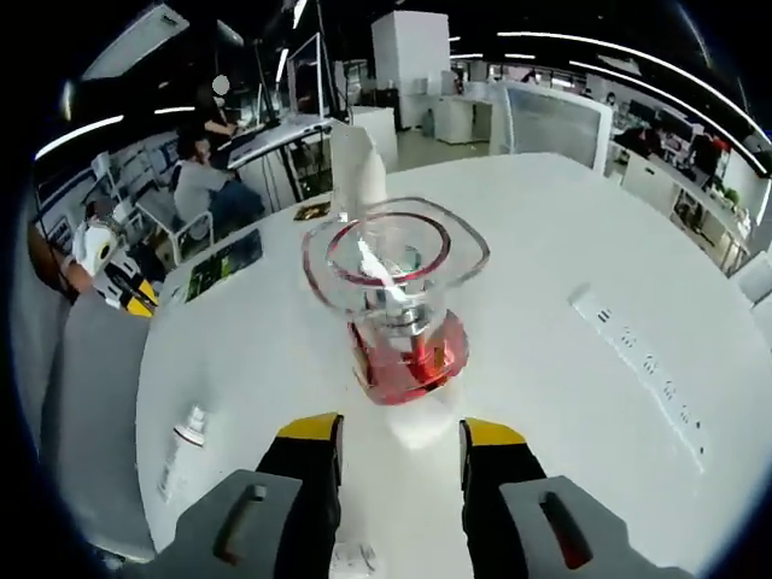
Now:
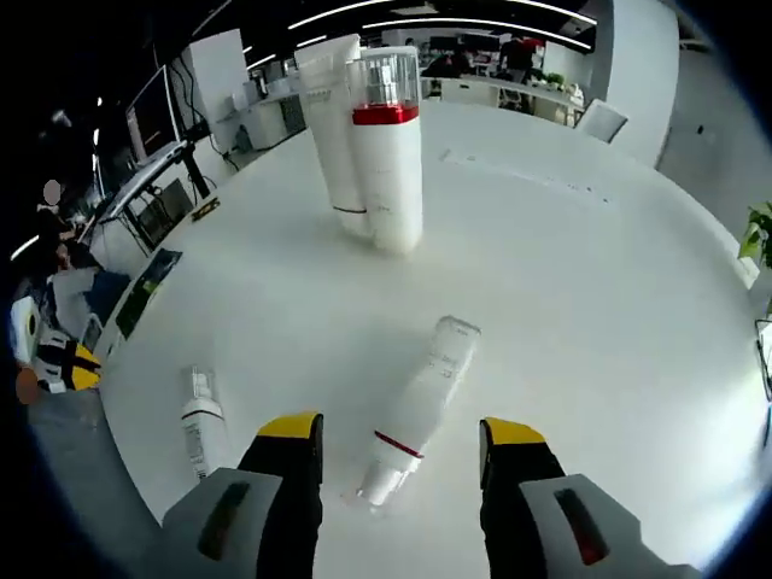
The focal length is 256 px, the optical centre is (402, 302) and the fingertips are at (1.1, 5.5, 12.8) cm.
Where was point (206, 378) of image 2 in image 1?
[204, 414]
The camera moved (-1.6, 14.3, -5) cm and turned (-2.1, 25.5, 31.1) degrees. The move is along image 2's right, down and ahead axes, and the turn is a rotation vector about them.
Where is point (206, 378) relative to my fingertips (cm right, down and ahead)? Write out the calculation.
Match in image 1: (204, 414)
Lens distortion: too large to triangulate
Depth ≈ 14.4 cm
Right of the camera ≈ -14.7 cm
Down from the camera ≈ 5.7 cm
Offset = (right, down, depth) − fingertips = (-14.7, 5.7, 14.4) − (1.1, 5.5, 12.8) = (-15.8, 0.2, 1.6) cm
Would the fingertips close on that exact spot? no
